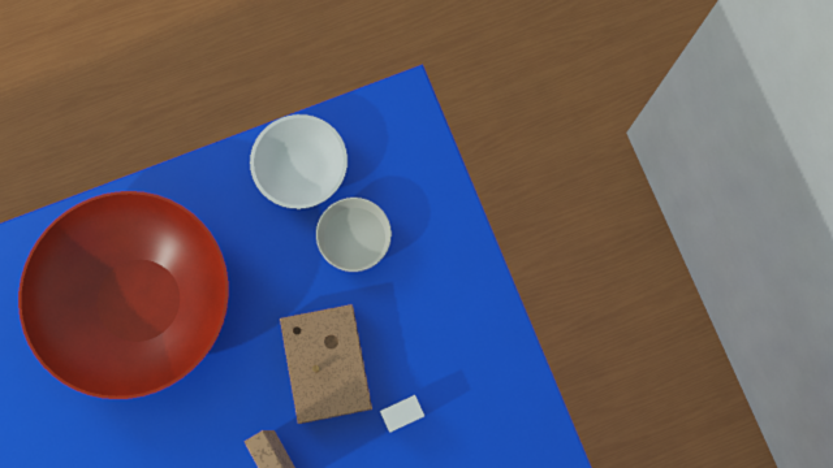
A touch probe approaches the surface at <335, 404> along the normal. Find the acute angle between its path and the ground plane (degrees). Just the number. 90
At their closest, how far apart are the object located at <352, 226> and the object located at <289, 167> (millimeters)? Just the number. 6
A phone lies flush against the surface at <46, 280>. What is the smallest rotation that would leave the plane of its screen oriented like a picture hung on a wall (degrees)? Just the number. 43
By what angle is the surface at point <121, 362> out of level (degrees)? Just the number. 33
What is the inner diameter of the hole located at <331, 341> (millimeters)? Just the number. 12
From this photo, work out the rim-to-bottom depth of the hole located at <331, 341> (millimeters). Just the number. 5
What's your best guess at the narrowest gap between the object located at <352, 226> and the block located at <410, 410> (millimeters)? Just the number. 109
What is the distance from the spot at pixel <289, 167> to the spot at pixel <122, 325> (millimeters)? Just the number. 190
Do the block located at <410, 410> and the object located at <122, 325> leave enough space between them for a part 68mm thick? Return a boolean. true
